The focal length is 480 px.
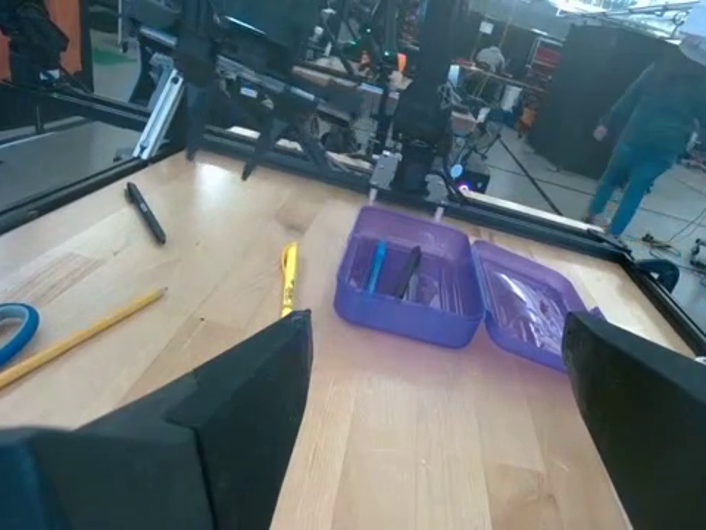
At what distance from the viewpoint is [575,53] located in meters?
4.296

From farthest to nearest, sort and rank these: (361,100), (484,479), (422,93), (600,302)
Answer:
(422,93) → (600,302) → (361,100) → (484,479)

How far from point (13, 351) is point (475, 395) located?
0.317 meters

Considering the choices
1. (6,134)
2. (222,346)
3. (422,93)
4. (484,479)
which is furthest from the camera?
(6,134)

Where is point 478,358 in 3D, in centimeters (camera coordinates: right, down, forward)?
(11.4, 8.4, 42.4)

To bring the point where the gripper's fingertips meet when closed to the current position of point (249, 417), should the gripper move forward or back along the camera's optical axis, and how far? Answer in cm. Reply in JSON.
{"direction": "back", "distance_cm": 3.0}

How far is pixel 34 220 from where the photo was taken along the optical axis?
0.470 metres

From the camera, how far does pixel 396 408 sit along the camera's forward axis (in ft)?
1.132

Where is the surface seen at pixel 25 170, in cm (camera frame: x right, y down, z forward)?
(-149.4, -43.6, 232.4)

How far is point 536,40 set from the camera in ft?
14.328

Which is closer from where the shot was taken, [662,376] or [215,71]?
[662,376]

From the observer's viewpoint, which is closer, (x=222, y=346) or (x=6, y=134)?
(x=222, y=346)

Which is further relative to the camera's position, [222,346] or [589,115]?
[589,115]

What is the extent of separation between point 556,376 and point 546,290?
0.584 ft

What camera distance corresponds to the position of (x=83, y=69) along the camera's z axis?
280.5 centimetres

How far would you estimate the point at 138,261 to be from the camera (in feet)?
1.456

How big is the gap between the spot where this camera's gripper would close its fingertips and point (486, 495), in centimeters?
23.3

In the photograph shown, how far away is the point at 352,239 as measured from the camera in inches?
21.07

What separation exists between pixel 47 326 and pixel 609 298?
24.03 inches

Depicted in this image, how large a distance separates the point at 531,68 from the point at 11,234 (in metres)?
4.870

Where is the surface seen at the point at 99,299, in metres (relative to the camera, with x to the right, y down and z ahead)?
(-0.193, 0.026, 0.383)

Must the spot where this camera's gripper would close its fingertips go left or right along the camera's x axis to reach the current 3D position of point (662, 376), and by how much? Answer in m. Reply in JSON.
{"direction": "right", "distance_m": 0.028}

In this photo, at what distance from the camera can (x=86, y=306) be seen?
37.3 cm

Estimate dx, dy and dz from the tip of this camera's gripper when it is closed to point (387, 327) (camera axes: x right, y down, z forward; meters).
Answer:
(0.010, 0.036, 0.307)

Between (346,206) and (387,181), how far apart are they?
103 mm

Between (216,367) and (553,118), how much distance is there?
16.687ft

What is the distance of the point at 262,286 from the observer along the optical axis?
1.478 ft
